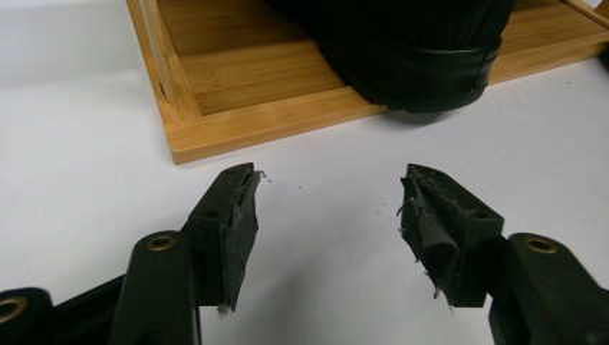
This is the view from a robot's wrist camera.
Q1. Say which is nearer to the lens: the spot at pixel (556, 25) or the spot at pixel (221, 240).
A1. The spot at pixel (221, 240).

Q2. Find the depth of the spot at pixel (305, 89).
A2. 20.0 centimeters.

Q3. Assess if the spot at pixel (585, 66) is at a larger distance from the camera than the spot at pixel (239, 272).
A3. Yes.

Q4. the depth at the spot at pixel (81, 209)?
A4. 13.8 centimeters.

Q5. Estimate how far the spot at pixel (81, 209) lies from the spot at pixel (476, 51) in the physical scene.
A5. 20.5 centimeters.

Q6. Estimate the distance from the camera to the spot at pixel (476, 51).
A6. 16.0 centimeters.

